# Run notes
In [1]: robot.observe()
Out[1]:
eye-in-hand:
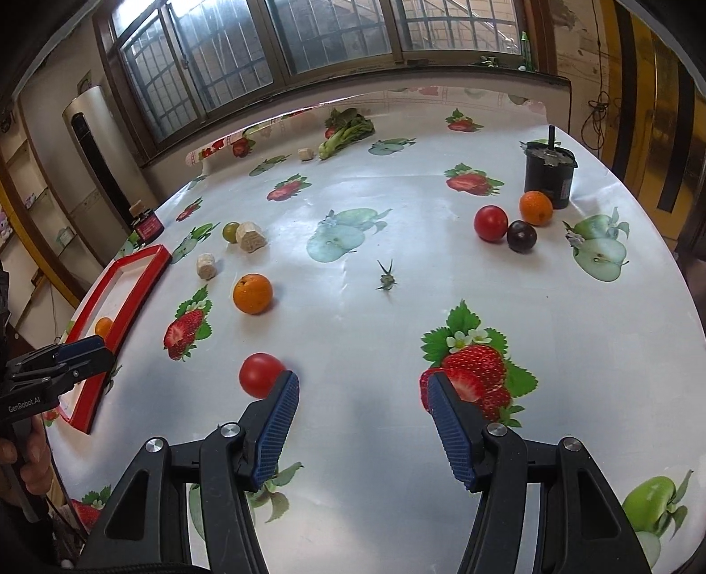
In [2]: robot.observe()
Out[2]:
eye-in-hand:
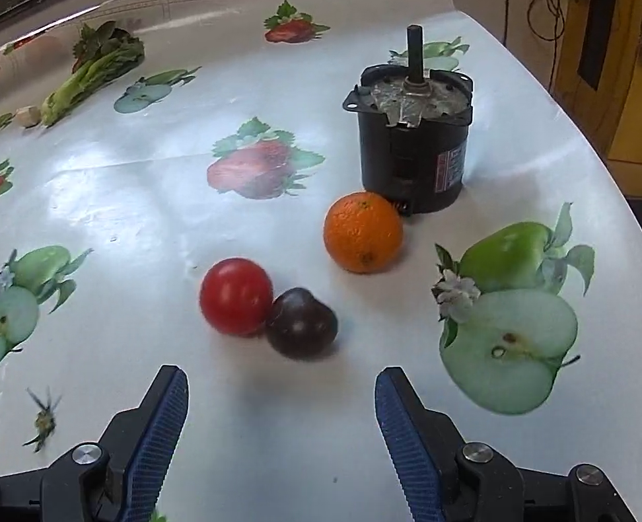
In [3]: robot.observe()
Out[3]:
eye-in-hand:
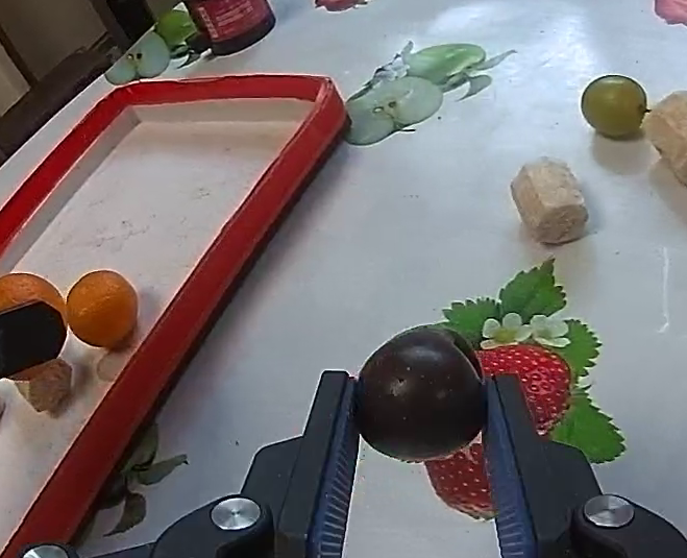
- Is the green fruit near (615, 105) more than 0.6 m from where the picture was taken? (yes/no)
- no
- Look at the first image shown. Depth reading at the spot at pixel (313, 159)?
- around 0.470 m
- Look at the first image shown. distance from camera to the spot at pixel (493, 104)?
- around 0.431 m
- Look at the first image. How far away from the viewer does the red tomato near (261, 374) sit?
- around 0.160 m
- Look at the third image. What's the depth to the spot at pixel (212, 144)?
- around 0.369 m
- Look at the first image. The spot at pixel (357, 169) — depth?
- around 0.385 m
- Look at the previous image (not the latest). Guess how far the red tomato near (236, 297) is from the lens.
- around 0.153 m
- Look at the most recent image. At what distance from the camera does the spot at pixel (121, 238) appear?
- around 0.342 m
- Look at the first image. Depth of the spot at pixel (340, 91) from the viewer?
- around 1.069 m
